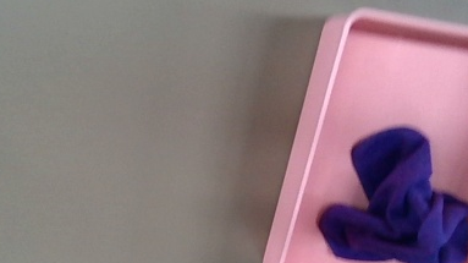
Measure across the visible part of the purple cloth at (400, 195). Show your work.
Actual size ~ 14.4 cm
Edge pixels: (389, 259), (412, 128)
Size in pixels = sqrt((412 - 389)**2 + (259 - 128)**2) = 133 px
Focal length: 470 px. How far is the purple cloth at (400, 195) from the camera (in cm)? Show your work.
Distance = focal length * actual size / size in pixels = 470 * 14.4 / 133 = 50.9 cm
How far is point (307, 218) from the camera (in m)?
0.568
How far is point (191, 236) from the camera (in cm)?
58.3
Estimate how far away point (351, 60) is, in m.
0.490
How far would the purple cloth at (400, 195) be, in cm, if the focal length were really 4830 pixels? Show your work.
Distance = focal length * actual size / size in pixels = 4830 * 14.4 / 133 = 522.9 cm
